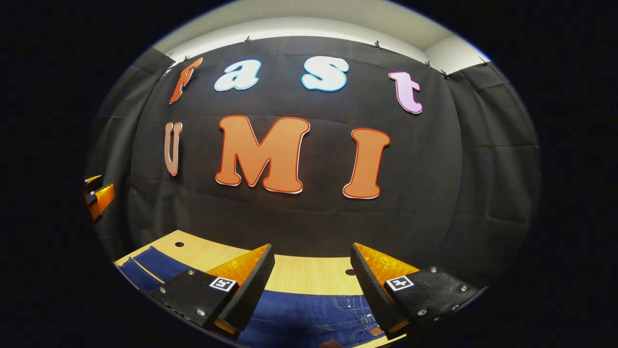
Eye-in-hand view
Q: Is the camera more than 30 cm away from the point at (273, 231)?
A: Yes
Q: distance from camera to the wooden table at (300, 275)?
A: 53.0 cm
Q: Depth of the point at (240, 190) from the viewer?
A: 57.0 cm
Q: How much is the distance from the wooden table at (300, 275) to the point at (381, 136)?
A: 73.4 cm
Q: Between the point at (265, 137) and the point at (393, 212), how much farther out is the latter?
A: 10.3 cm
Q: Give me the depth of the point at (381, 136).
A: 56.6 cm
